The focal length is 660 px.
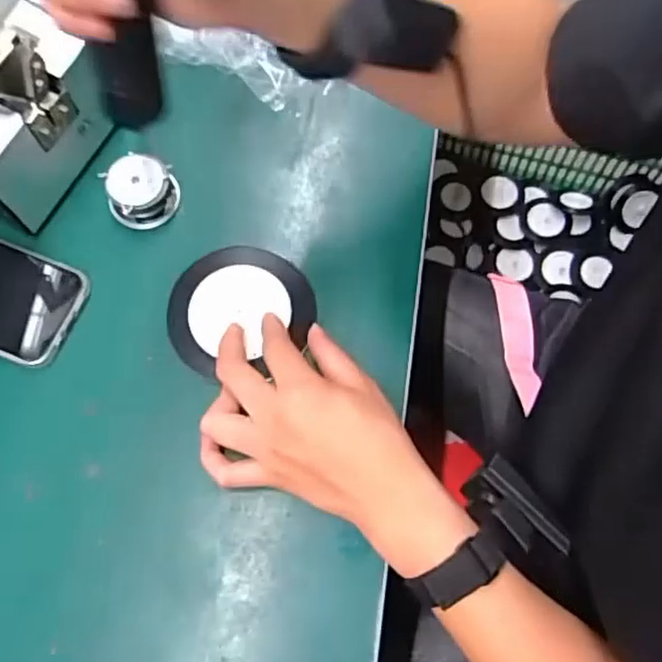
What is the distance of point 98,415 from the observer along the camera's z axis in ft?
1.442

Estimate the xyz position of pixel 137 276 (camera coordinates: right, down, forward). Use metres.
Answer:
(-0.139, -0.039, 0.481)

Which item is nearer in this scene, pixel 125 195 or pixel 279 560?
pixel 279 560

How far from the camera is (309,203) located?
0.491 meters

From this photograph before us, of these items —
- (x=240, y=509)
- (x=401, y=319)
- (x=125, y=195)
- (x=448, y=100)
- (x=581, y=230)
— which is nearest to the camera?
(x=448, y=100)

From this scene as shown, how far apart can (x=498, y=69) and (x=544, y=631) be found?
336 mm

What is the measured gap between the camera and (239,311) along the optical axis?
459 mm

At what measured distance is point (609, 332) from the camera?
349 millimetres

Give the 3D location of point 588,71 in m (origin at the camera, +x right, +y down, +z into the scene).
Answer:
(0.141, -0.142, 0.362)

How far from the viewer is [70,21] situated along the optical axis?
277mm

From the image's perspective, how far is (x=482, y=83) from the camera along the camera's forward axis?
1.342 feet

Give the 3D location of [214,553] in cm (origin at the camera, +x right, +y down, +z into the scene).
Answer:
(-7.4, 14.1, 41.5)

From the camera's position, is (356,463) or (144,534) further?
(144,534)

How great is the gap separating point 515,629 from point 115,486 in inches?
10.33

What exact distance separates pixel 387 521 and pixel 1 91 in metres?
0.351

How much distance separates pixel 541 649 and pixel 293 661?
14.7 centimetres

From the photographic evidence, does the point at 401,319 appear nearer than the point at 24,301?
No

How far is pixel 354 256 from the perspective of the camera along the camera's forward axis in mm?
543

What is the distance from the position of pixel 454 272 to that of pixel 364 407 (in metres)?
0.329

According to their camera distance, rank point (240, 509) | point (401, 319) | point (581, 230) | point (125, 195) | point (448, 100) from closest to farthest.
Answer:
1. point (448, 100)
2. point (240, 509)
3. point (125, 195)
4. point (401, 319)
5. point (581, 230)

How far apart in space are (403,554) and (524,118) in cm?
28.8

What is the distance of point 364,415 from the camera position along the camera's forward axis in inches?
15.32

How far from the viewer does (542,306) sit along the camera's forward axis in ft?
2.160
